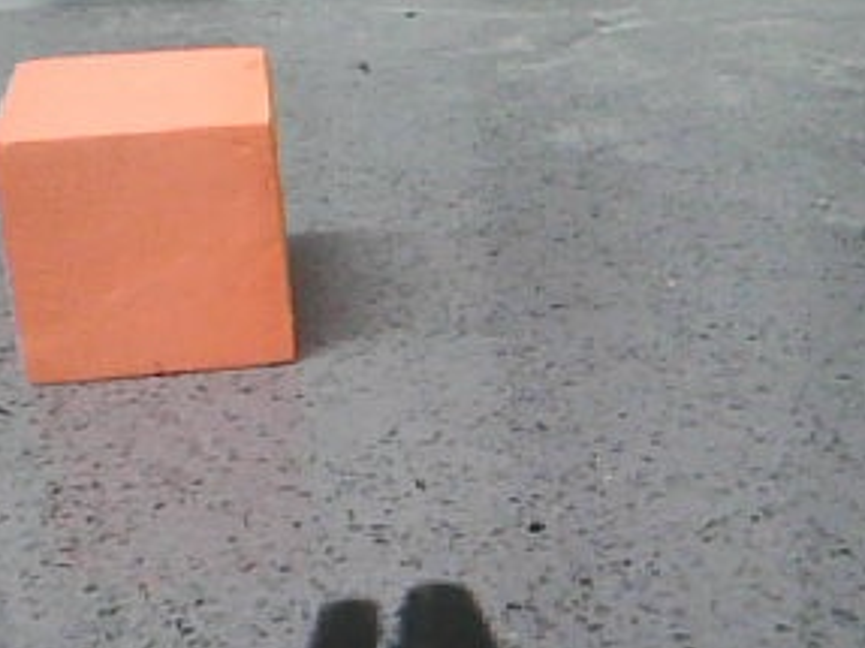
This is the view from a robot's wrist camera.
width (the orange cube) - 2.4 inches.
